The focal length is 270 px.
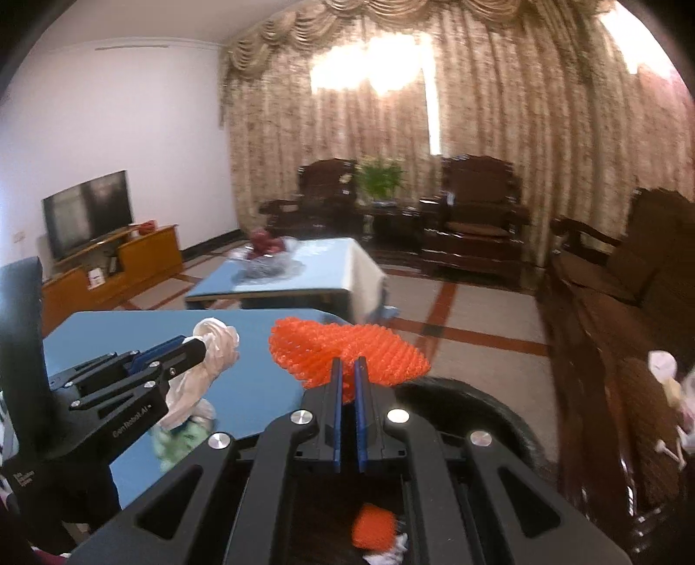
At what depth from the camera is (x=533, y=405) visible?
811mm

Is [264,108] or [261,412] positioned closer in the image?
[261,412]

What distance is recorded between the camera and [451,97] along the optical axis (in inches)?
75.55

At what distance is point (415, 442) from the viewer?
0.217 ft

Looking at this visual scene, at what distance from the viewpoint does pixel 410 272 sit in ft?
6.992

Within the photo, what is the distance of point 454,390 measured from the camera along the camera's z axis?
33.1cm

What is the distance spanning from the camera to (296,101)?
2.656m

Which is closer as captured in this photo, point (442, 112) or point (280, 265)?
point (280, 265)

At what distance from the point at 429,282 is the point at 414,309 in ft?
1.399

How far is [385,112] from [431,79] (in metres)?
0.634

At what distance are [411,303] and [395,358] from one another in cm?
158.1

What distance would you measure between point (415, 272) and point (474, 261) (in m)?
0.508

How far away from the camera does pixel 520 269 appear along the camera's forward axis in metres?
1.631

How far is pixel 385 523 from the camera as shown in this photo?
308mm

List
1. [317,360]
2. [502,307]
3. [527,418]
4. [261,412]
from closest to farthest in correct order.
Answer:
1. [317,360]
2. [261,412]
3. [527,418]
4. [502,307]

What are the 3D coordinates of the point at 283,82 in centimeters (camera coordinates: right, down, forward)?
(-84.0, -278.3, 259.3)

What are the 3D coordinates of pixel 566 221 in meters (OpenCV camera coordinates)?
(1.365, -0.466, 1.200)
